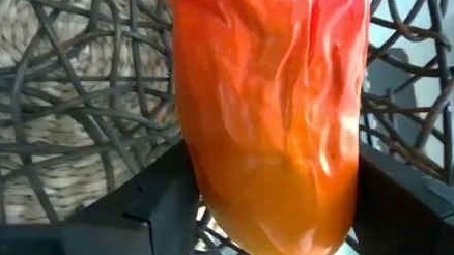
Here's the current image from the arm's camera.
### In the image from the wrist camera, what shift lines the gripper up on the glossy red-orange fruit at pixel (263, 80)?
About 0.007 meters left and 0.034 meters up.

